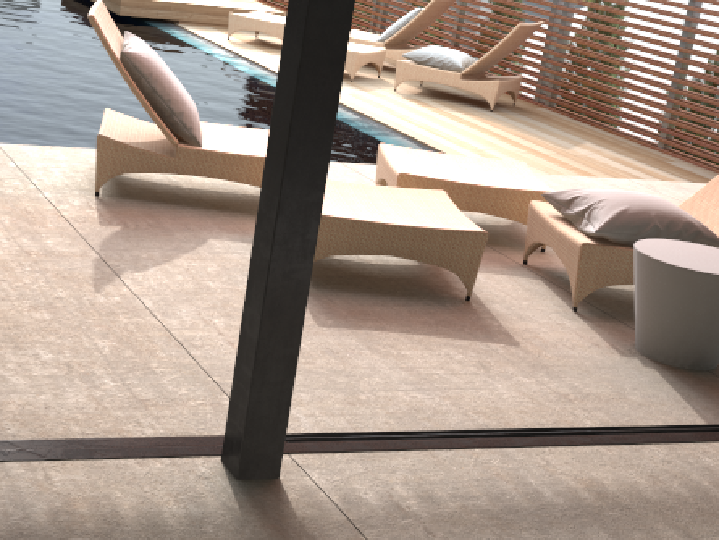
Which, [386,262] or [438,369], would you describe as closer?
[438,369]

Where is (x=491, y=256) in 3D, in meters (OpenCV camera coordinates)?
(0.60, -0.06, 6.63)

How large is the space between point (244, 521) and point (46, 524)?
499 millimetres

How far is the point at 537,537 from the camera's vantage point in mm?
3747

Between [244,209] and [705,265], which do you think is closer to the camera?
[705,265]

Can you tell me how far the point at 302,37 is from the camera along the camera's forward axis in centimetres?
345

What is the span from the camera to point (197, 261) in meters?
5.76

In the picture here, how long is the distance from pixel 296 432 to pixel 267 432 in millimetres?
447

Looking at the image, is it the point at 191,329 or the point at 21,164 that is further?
the point at 21,164

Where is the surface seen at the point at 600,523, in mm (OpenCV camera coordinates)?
(637, 673, 3908)

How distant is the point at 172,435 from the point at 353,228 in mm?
1832

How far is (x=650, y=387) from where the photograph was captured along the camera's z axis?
5166 mm

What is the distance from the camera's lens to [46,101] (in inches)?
404

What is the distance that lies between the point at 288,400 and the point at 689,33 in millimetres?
9149

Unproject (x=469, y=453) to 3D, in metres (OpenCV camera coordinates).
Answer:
(0.32, 0.53, 4.22)

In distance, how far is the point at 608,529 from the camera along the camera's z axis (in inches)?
153

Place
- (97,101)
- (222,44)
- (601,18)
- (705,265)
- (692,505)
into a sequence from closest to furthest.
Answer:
(692,505), (705,265), (97,101), (601,18), (222,44)

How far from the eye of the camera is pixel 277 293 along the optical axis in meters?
3.64

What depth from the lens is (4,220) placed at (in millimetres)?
5866

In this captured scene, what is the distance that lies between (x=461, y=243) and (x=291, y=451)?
1.96 metres

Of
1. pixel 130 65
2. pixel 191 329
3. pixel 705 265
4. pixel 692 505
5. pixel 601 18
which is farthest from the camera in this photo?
pixel 601 18

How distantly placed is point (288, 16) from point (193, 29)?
1245 centimetres

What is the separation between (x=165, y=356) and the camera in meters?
4.62
